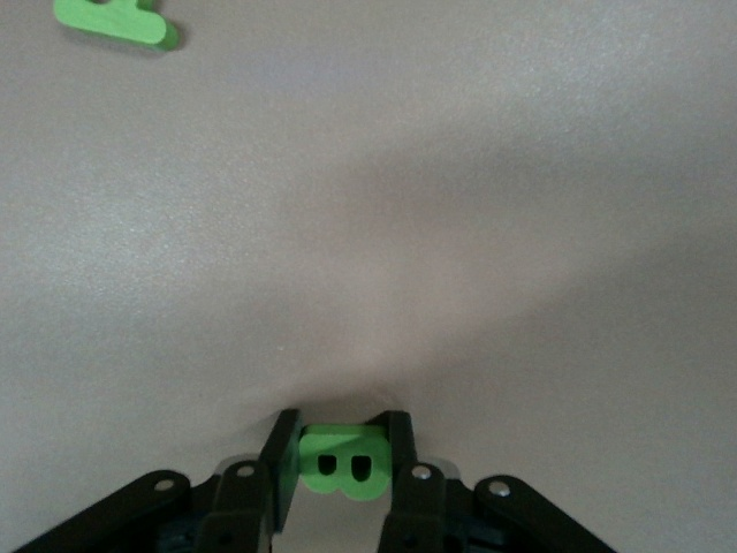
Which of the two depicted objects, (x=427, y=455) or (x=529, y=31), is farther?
(x=427, y=455)

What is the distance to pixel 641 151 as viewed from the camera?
14.0 centimetres

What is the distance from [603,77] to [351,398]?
13.1cm

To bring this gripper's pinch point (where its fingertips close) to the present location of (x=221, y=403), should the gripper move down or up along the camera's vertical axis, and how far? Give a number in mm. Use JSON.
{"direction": "up", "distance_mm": 20}

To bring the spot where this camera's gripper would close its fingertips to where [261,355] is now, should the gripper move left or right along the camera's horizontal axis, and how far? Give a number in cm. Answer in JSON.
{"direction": "left", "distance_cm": 2.7}

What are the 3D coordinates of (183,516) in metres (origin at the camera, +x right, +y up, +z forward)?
(-0.045, -0.056, 0.106)

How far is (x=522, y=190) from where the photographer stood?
0.466 feet

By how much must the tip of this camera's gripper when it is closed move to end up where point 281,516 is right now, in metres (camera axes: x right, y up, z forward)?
(-0.015, -0.004, -0.039)

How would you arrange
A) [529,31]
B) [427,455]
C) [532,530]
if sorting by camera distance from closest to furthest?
[532,530] < [529,31] < [427,455]

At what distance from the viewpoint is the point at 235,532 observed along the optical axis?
8.6cm

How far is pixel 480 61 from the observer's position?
0.444 feet

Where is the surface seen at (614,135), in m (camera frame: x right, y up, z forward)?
(0.076, 0.046, 0.139)

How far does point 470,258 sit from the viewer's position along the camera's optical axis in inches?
5.74

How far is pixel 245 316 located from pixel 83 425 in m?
0.071

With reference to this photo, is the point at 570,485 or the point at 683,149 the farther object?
the point at 570,485

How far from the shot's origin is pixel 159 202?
0.142 metres

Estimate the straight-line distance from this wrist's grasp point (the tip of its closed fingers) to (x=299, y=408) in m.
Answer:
0.026

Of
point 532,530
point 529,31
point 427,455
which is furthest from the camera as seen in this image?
point 427,455

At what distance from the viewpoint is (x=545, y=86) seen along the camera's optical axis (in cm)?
13.7

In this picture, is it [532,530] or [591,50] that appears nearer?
[532,530]

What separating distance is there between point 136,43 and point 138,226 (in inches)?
2.16

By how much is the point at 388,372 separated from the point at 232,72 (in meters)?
0.108

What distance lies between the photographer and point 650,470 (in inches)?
6.29

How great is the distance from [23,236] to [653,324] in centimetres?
21.0

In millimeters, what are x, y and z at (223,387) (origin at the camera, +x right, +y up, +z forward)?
(-51, -36, 153)

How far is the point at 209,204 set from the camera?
14.2 cm

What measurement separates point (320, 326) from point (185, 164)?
6.7cm
